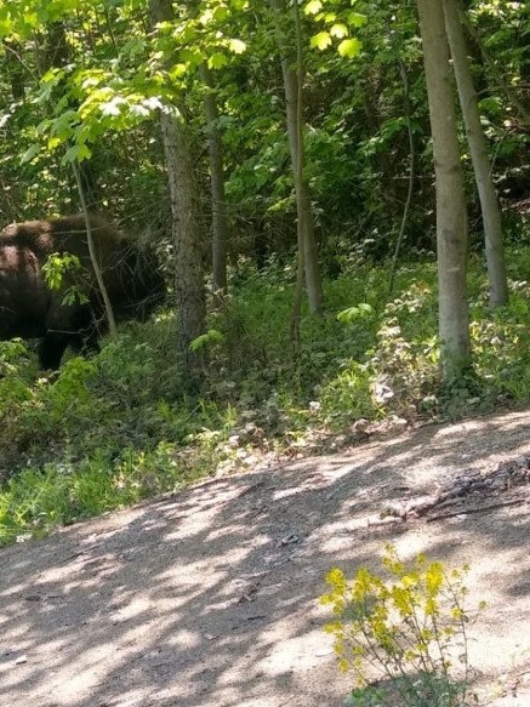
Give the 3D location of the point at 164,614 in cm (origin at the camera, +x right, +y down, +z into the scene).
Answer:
(-54, 139, 781)

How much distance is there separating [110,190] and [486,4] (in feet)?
18.9

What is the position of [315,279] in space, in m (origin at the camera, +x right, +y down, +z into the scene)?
(0.52, -0.76, 15.05)

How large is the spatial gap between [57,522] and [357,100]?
8.22 meters

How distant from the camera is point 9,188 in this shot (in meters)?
19.2

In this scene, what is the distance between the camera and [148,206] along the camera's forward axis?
17022 mm

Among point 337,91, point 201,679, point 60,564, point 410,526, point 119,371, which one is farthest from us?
point 337,91

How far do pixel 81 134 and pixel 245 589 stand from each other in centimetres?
365

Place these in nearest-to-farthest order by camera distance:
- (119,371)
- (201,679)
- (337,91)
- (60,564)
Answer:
(201,679)
(60,564)
(119,371)
(337,91)

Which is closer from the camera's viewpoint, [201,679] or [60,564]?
[201,679]

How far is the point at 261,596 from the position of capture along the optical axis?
757 centimetres

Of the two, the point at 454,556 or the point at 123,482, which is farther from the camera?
the point at 123,482

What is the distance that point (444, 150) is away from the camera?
34.0ft

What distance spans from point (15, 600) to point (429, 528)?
278 centimetres

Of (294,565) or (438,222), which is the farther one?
(438,222)

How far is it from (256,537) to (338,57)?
27.0 ft

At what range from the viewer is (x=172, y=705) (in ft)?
21.0

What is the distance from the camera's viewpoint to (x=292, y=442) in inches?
432

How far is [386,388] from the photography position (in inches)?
431

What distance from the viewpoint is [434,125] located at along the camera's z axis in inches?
410

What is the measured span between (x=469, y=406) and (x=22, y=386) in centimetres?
502

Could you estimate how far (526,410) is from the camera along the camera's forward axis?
9.82m

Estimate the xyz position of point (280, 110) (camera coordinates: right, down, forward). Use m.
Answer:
(0.18, -2.87, 17.33)
